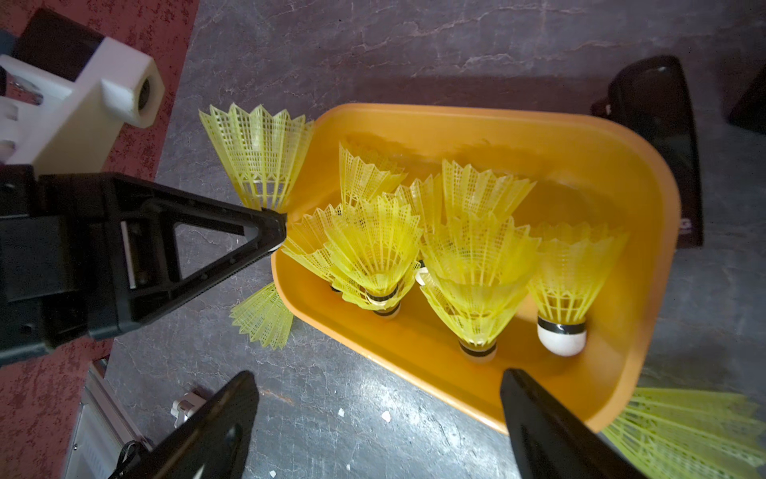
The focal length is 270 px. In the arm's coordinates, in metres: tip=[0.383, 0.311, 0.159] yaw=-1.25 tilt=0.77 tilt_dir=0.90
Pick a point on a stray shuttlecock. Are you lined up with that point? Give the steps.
Stray shuttlecock: pixel (261, 315)
Going straight down, the gripper lands at: (461, 327)
Gap right in the picture ≈ -0.179 m
Gap up in the picture ≈ 0.003 m
Picture right, in the arm's axes = (cos(yaw), sin(yaw)) = (cos(-1.25), sin(-1.25)) = (0.315, -0.949)
Picture up, in the arm's axes = (-sin(yaw), cos(yaw)) = (0.949, 0.315)
Move = gap right · picture right + gap up · picture up = -0.179 · (0.315, -0.949) + 0.003 · (0.949, 0.315) = (-0.054, 0.171) m
Target = tip + move = (0.383, 0.311) + (-0.054, 0.171) = (0.329, 0.482) m
Length of the move = √((-0.054)² + 0.171²) = 0.179 m
Lined up (within 0.02 m)? 0.179 ≥ 0.02, so no
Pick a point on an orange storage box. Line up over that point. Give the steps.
Orange storage box: pixel (602, 175)
Going straight down, the gripper lands at: (461, 327)
Gap right in the picture ≈ 0.093 m
Gap up in the picture ≈ 0.093 m
Picture right, in the arm's axes = (cos(yaw), sin(yaw)) = (cos(-1.25), sin(-1.25)) = (0.315, -0.949)
Picture up, in the arm's axes = (-sin(yaw), cos(yaw)) = (0.949, 0.315)
Move = gap right · picture right + gap up · picture up = 0.093 · (0.315, -0.949) + 0.093 · (0.949, 0.315) = (0.118, -0.059) m
Target = tip + move = (0.383, 0.311) + (0.118, -0.059) = (0.501, 0.252) m
Length of the move = √(0.118² + (-0.059)²) = 0.132 m
Lined up to begin with (within 0.02 m)? 0.132 ≥ 0.02, so no
